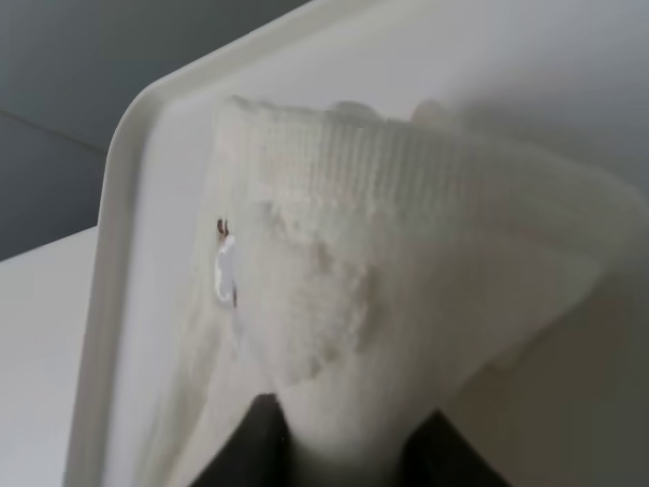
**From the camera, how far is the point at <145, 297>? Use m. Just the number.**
0.282

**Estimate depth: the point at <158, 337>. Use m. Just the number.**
0.272

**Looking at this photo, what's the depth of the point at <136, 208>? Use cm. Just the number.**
29.8

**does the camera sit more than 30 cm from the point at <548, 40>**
no

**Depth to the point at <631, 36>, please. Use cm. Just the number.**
16.8

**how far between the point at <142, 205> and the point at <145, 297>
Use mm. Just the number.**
43

